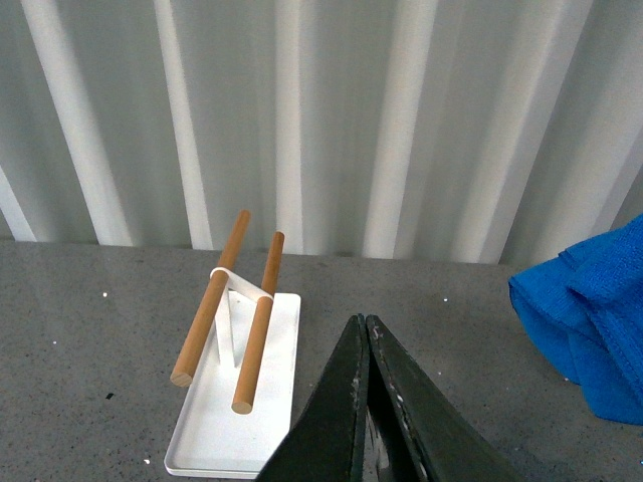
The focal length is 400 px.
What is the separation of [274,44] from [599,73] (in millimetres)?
434

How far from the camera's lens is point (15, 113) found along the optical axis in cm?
56.3

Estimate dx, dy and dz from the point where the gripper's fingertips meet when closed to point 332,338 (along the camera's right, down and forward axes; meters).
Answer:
(0.004, 0.093, 0.400)

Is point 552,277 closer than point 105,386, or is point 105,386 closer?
point 552,277

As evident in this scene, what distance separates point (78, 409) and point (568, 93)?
712 mm

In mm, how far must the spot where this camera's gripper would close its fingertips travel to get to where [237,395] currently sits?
214

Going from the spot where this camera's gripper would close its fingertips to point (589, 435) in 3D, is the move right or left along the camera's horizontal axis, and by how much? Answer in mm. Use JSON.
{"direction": "right", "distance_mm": 263}

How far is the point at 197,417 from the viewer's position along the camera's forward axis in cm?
39.6

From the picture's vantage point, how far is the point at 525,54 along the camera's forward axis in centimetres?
50.5

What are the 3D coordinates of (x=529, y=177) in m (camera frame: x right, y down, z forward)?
(0.321, -0.108, 0.613)

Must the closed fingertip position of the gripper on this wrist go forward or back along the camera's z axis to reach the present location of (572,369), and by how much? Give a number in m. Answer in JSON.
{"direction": "forward", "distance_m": 0.218}

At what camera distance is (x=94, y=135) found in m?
0.553

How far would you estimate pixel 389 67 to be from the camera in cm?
52.1

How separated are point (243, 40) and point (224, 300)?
0.352 metres

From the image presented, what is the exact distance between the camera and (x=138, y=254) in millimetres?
641

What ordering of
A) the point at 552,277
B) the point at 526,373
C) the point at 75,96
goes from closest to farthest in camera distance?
the point at 552,277 → the point at 526,373 → the point at 75,96

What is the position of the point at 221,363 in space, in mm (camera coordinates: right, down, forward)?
(-111, 129, 446)

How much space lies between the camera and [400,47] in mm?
498

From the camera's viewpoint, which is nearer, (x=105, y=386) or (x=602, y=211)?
(x=105, y=386)

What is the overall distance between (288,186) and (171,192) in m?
0.204

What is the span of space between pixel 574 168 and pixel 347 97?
1.185ft

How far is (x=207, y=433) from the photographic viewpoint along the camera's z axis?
0.382m

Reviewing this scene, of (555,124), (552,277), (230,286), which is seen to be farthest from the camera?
(555,124)

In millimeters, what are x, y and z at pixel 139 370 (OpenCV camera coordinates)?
(-203, 137, 444)

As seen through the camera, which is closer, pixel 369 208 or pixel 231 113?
pixel 231 113

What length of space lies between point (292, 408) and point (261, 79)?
0.428 m

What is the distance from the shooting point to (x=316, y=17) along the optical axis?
47.1 cm
